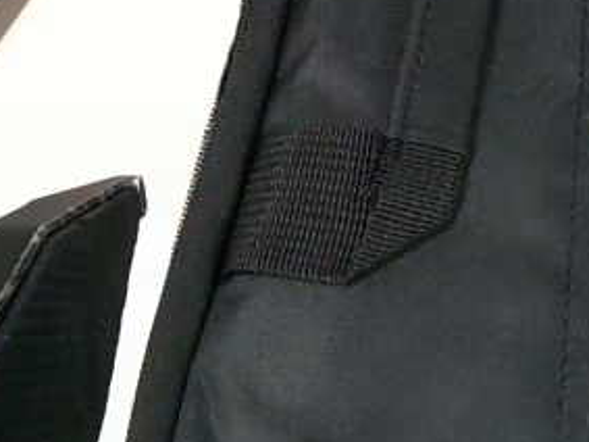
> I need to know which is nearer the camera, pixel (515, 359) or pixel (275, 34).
Depth-wise, of pixel (515, 359) and pixel (275, 34), the nearer is pixel (515, 359).
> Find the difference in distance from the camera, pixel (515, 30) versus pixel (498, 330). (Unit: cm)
Pixel (515, 30) sits deeper in the scene than pixel (498, 330), by 2.7cm.
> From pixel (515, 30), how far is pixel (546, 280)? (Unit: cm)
The Euclidean distance from pixel (515, 30) to pixel (546, 280) measures 6.4cm.
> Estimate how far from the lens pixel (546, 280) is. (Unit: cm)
The camera depth at pixel (546, 280) is 16.9cm.
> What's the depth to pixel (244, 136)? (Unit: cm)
Measured from the camera, pixel (244, 136) is 19.0cm away.
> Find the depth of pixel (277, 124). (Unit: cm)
The distance between the camera and pixel (277, 124) comes out to 19.1cm.
